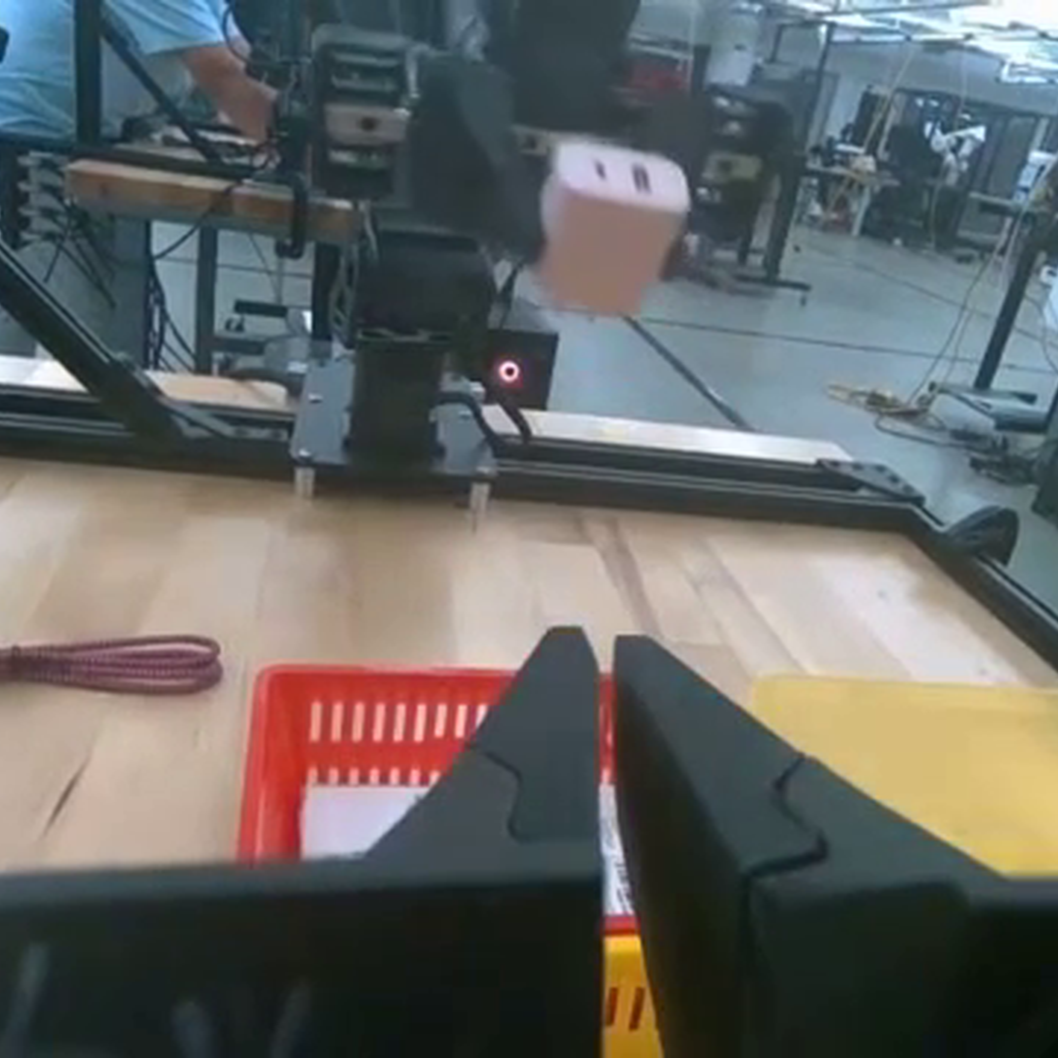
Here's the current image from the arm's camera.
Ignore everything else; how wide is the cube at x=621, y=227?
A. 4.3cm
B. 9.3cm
A
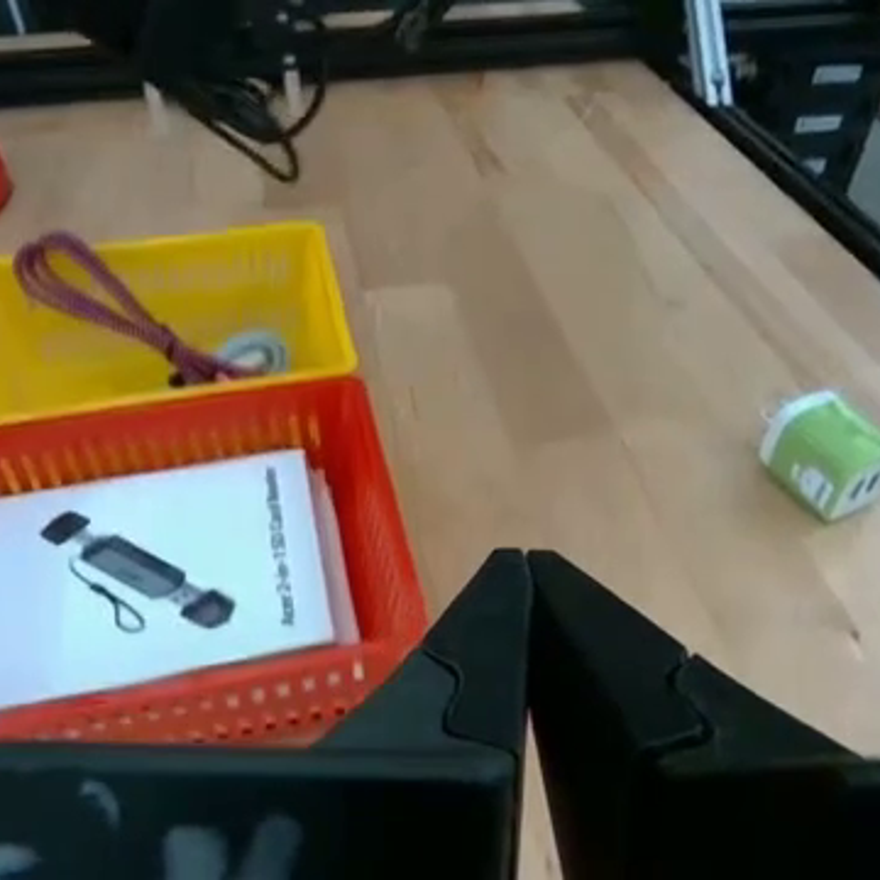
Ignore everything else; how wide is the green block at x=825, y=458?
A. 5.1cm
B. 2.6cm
A
